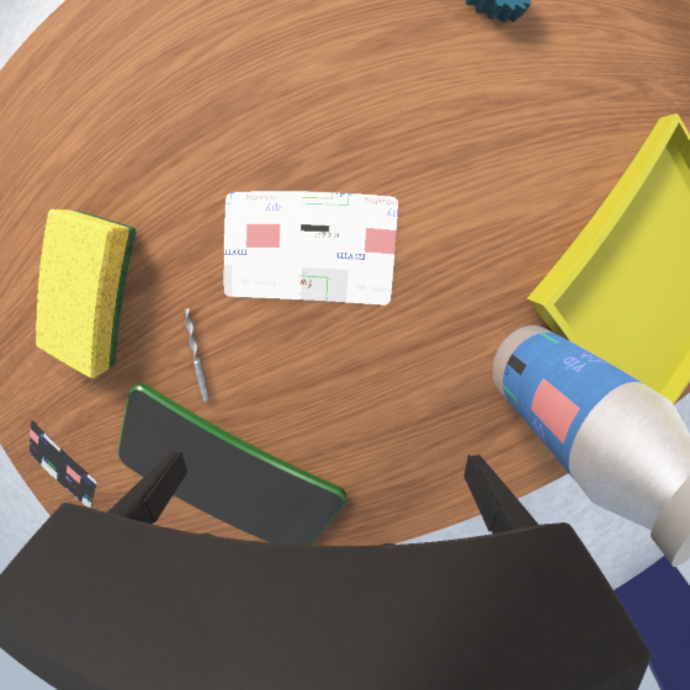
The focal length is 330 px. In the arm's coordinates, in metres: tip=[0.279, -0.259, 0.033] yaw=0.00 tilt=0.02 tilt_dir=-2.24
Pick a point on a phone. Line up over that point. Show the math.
Phone: at (227, 472)
Spot straight below the gripper: (332, 387)
Gap right in the picture ~ -0.068 m
Gap up in the picture ~ -0.058 m
Picture right, in the arm's axes = (cos(yaw), sin(yaw)) = (cos(0.00), sin(0.00)) = (1.000, 0.000)
Picture up, in the arm's axes = (-sin(yaw), cos(yaw)) = (0.000, 1.000)
Move = gap right * picture right + gap up * picture up = -0.068 * (1.000, 0.000) + (-0.058) * (0.000, 1.000) = (-0.068, -0.058) m
Target = tip + move = (0.279, -0.259) + (-0.068, -0.058) = (0.211, -0.317) m
Distance to move = sqrt((-0.068)**2 + (-0.058)**2) = 0.089 m
Already lined up (within 0.02 m)? 0.089 >= 0.02, so no
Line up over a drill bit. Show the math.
Drill bit: at (196, 357)
Spot straight below the gripper: (332, 387)
Gap right in the picture ~ -0.076 m
Gap up in the picture ~ 0.017 m
Picture right, in the arm's axes = (cos(yaw), sin(yaw)) = (cos(0.00), sin(0.00)) = (1.000, 0.000)
Picture up, in the arm's axes = (-sin(yaw), cos(yaw)) = (0.000, 1.000)
Move = gap right * picture right + gap up * picture up = -0.076 * (1.000, 0.000) + 0.017 * (0.000, 1.000) = (-0.076, 0.017) m
Target = tip + move = (0.279, -0.259) + (-0.076, 0.017) = (0.203, -0.242) m
Distance to move = sqrt((-0.076)**2 + 0.017**2) = 0.078 m
Already lined up (within 0.02 m)? 0.078 >= 0.02, so no
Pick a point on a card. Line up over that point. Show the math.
Card: at (309, 245)
Spot straight below the gripper: (332, 387)
Gap right in the picture ~ -0.010 m
Gap up in the picture ~ 0.075 m
Picture right, in the arm's axes = (cos(yaw), sin(yaw)) = (cos(0.00), sin(0.00)) = (1.000, 0.000)
Picture up, in the arm's axes = (-sin(yaw), cos(yaw)) = (0.000, 1.000)
Move = gap right * picture right + gap up * picture up = -0.010 * (1.000, 0.000) + 0.075 * (0.000, 1.000) = (-0.010, 0.075) m
Target = tip + move = (0.279, -0.259) + (-0.010, 0.075) = (0.269, -0.184) m
Distance to move = sqrt((-0.010)**2 + 0.075**2) = 0.076 m
Already lined up (within 0.02 m)? 0.076 >= 0.02, so no
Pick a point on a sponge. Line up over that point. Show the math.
Sponge: at (83, 288)
Spot straight below the gripper: (332, 387)
Gap right in the picture ~ -0.135 m
Gap up in the picture ~ 0.063 m
Picture right, in the arm's axes = (cos(yaw), sin(yaw)) = (cos(0.00), sin(0.00)) = (1.000, 0.000)
Picture up, in the arm's axes = (-sin(yaw), cos(yaw)) = (0.000, 1.000)
Move = gap right * picture right + gap up * picture up = -0.135 * (1.000, 0.000) + 0.063 * (0.000, 1.000) = (-0.135, 0.063) m
Target = tip + move = (0.279, -0.259) + (-0.135, 0.063) = (0.144, -0.196) m
Distance to move = sqrt((-0.135)**2 + 0.063**2) = 0.149 m
Already lined up (within 0.02 m)? 0.149 >= 0.02, so no
